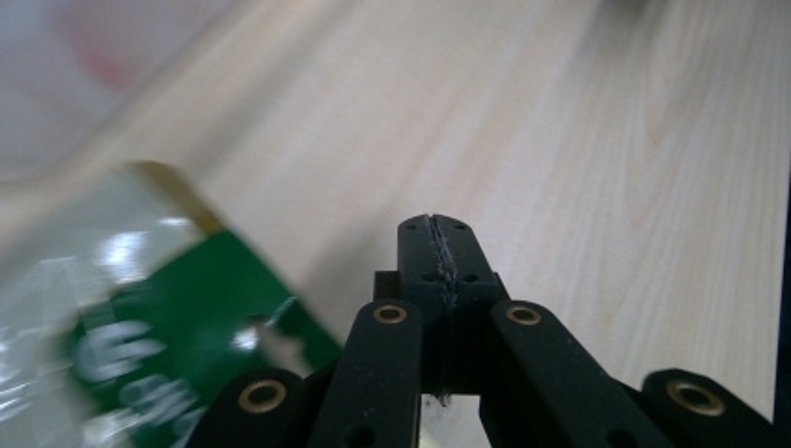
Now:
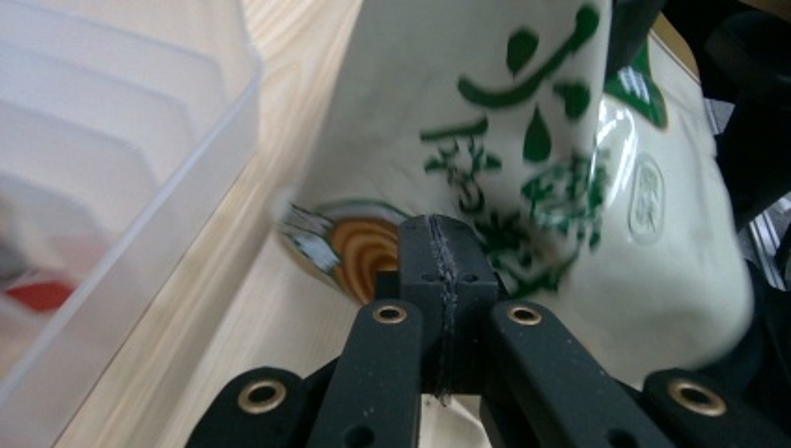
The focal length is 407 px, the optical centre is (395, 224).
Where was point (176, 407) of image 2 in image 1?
[289, 86]
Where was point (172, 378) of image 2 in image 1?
[287, 59]
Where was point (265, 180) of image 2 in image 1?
out of view
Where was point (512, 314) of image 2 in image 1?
on the gripper
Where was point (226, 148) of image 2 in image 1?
out of view
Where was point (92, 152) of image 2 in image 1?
out of view
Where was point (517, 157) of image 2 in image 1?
out of view
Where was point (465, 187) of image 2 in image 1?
out of view
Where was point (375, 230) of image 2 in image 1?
out of view
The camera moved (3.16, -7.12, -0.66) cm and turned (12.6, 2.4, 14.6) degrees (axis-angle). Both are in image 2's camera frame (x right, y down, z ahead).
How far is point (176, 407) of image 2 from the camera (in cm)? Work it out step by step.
Match in image 1: (289, 86)
Lens distortion: small
With the camera's turn undone = (289, 86) rotated by (-12.6, -2.4, -14.6) degrees = (256, 210)
Shift in y = 210 − 407 = -197 px
Pixels from centre = 210 − 224 = -14 px
Depth = (focal length × move down − pixels from centre × move ahead) ÷ shift = (407 × (-7.12) − (-14) × (-0.66)) ÷ (-197) = (-2897.84 − 9.24) ÷ (-197) = -2907.08 ÷ (-197) = 14.8 cm
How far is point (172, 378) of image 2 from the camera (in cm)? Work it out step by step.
Match in image 1: (287, 59)
Lens distortion: small
With the camera's turn undone = (287, 59) rotated by (-12.6, -2.4, -14.6) degrees = (249, 186)
Shift in y = 186 − 378 = -192 px
Pixels from centre = 186 − 224 = -38 px
Depth = (focal length × move down − pixels from centre × move ahead) ÷ shift = (407 × (-7.12) − (-38) × (-0.66)) ÷ (-192) = (-2897.84 − 25.08) ÷ (-192) = -2922.92 ÷ (-192) = 15.2 cm
